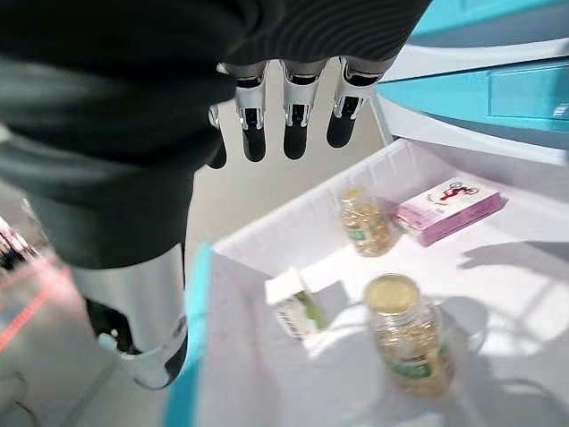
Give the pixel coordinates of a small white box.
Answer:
(293,303)

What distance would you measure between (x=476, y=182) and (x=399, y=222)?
0.119m

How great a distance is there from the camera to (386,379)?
0.844 feet

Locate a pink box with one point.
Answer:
(445, 206)

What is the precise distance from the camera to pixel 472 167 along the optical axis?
0.398 metres

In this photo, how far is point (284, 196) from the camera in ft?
2.378

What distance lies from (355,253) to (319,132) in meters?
0.366

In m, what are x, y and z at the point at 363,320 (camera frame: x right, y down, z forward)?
(0.092, 0.124, 0.322)

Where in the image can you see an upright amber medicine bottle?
(403, 337)

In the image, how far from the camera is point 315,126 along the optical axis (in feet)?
2.192

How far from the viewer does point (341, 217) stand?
1.362 ft

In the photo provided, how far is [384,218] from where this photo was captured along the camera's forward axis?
408 millimetres

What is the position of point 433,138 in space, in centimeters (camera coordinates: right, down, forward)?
(21.4, -10.8, 40.1)

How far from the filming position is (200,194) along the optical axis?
68.6 centimetres

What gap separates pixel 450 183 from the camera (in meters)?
0.410
